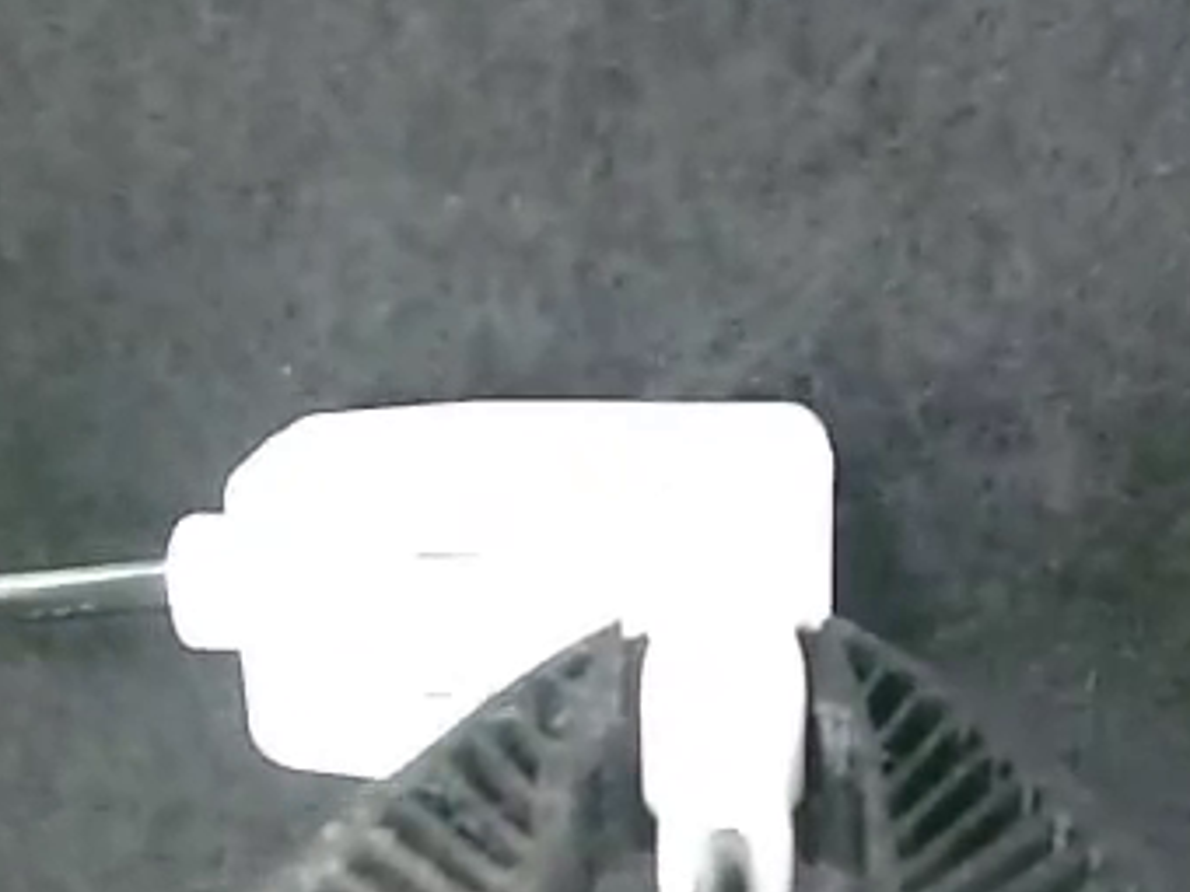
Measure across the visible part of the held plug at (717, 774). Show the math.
Physical size ≈ 1.2 cm
Opposite edges: (642, 774), (799, 774)
Size in pixels = 799 - 642 = 157 px
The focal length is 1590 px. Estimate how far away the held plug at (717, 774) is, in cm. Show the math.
Distance from the camera = focal length × physical size / size in pixels = 1590 × 1.2 / 157 = 12.2 cm
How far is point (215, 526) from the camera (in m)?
0.137
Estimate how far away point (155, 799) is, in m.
0.157
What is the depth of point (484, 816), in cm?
10.0
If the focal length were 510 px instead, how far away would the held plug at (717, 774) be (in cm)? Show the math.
Distance from the camera = focal length × physical size / size in pixels = 510 × 1.2 / 157 = 3.9 cm
